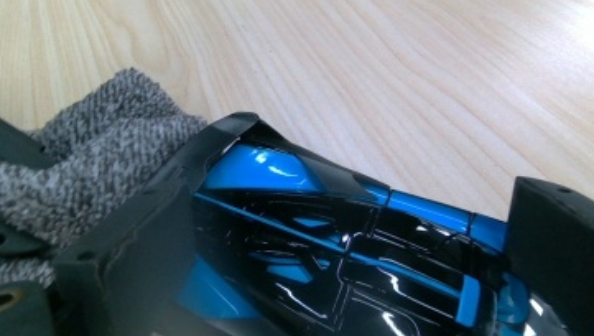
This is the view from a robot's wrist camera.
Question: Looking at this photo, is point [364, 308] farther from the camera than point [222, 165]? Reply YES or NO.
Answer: NO

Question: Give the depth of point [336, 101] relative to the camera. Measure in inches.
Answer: 6.3 in

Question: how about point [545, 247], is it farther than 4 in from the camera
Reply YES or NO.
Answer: NO

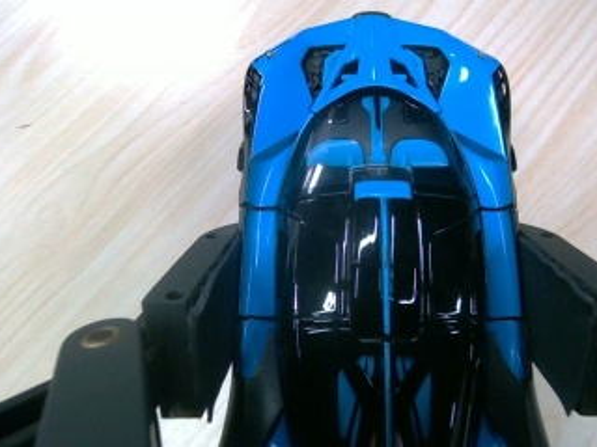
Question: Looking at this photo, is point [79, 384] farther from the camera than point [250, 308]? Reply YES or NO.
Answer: NO

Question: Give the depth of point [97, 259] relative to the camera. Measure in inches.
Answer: 6.3 in

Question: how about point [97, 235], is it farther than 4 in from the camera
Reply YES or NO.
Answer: YES

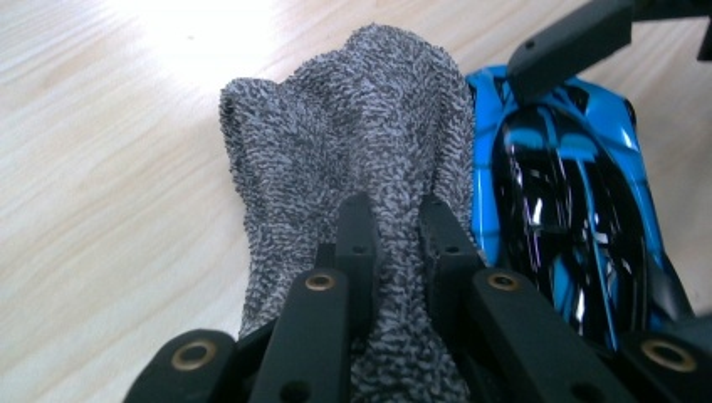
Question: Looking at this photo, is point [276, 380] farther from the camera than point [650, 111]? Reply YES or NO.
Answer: NO

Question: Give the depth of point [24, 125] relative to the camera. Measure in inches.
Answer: 6.2 in

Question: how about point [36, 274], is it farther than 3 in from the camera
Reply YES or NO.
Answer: YES

